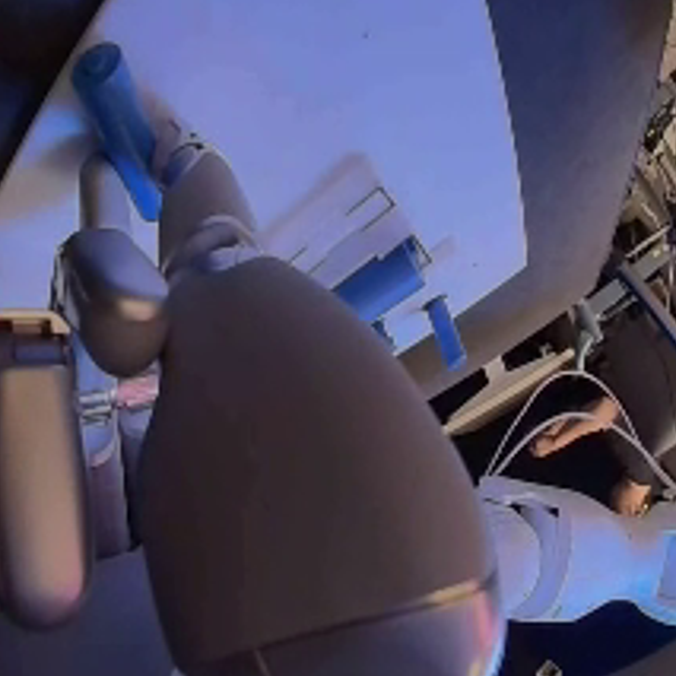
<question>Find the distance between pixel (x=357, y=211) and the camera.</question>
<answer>179 mm</answer>
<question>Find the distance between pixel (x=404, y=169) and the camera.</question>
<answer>192 mm</answer>
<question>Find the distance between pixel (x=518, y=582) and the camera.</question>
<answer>391 mm</answer>
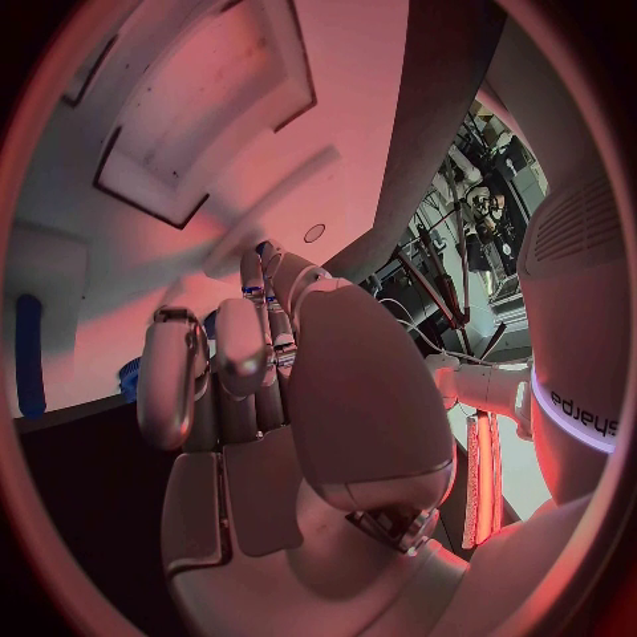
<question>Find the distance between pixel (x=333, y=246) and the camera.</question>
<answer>224 mm</answer>
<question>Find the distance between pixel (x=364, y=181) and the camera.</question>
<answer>141 mm</answer>
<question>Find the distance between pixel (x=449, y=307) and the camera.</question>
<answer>616 mm</answer>
